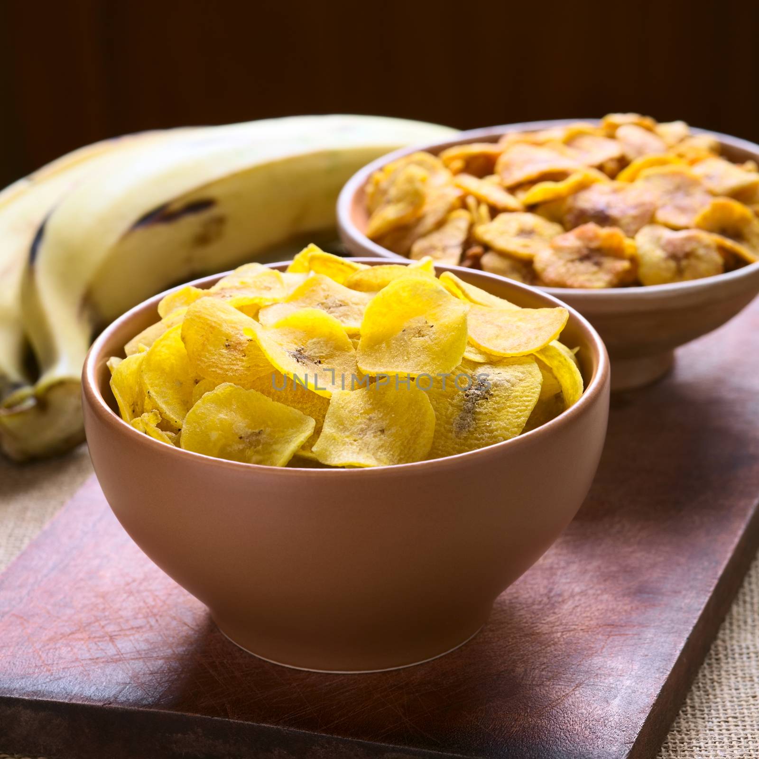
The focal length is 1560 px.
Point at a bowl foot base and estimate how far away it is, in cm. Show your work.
Position in the image: (346, 671)
Opposite edges: (218, 630), (474, 637)
Span in the image = √((474 − 218)² + (637 − 630)²) = 256 px
Physical span ≈ 7.3 cm
Depth = focal length × physical span / span in the image = 1560 × 7.3 / 256 = 44.5 cm
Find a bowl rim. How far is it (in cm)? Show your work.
Position in the image: (389, 469)
Opposite edges: (82, 393), (602, 393)
Span in the image = 602 − 82 = 520 px
Physical span ≈ 13.8 cm
Depth = focal length × physical span / span in the image = 1560 × 13.8 / 520 = 41.4 cm
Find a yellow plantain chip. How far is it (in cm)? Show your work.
Position in the image: (245, 427)
Opposite edges: (185, 421), (310, 434)
Span in the image = √((310 − 185)² + (434 − 421)²) = 126 px
Physical span ≈ 3.2 cm
Depth = focal length × physical span / span in the image = 1560 × 3.2 / 126 = 39.6 cm
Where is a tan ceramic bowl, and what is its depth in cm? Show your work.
Position in the image: (348, 520)
Opposite edges: (124, 527), (576, 508)
Span in the image = √((576 − 124)² + (527 − 508)²) = 452 px
Physical span ≈ 11.8 cm
Depth = focal length × physical span / span in the image = 1560 × 11.8 / 452 = 40.7 cm
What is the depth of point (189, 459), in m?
0.394
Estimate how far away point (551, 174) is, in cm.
58.5
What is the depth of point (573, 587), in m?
0.478
